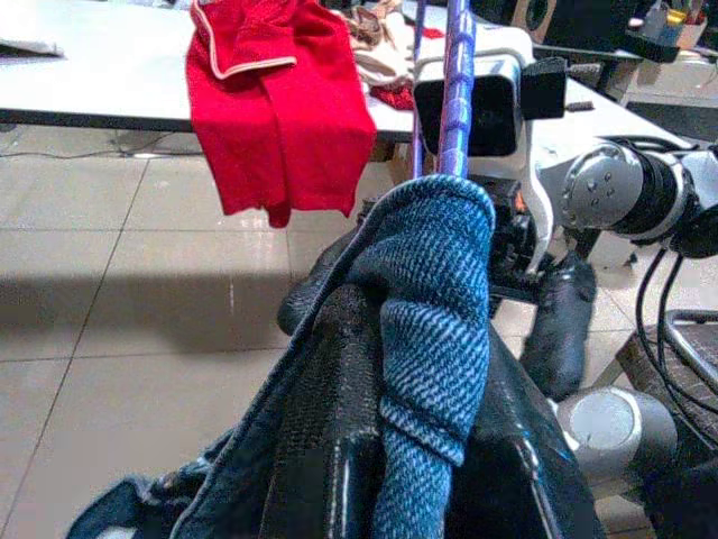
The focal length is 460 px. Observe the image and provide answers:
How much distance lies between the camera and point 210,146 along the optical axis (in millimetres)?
605

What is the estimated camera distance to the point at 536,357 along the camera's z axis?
17.1cm

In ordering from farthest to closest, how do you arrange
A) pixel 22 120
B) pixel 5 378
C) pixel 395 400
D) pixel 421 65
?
pixel 5 378, pixel 22 120, pixel 421 65, pixel 395 400

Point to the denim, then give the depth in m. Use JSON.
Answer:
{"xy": [432, 304], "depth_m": 0.062}

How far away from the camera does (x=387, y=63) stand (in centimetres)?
72.8

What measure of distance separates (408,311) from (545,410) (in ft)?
0.088

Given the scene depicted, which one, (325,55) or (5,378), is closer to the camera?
(325,55)

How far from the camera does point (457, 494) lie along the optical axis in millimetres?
61

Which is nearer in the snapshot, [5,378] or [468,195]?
[468,195]

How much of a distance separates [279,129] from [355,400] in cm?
59.1

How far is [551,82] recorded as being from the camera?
0.572ft

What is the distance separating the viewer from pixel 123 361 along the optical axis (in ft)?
3.533

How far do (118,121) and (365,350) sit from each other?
2.084 ft

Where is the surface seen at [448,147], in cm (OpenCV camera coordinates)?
(1.6, -2.3, 8.5)

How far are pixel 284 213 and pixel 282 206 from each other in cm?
1.8

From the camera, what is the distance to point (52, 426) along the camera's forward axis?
945 mm

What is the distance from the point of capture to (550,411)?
70mm

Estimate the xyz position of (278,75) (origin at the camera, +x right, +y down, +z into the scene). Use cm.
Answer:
(-12.1, -28.0, 65.1)
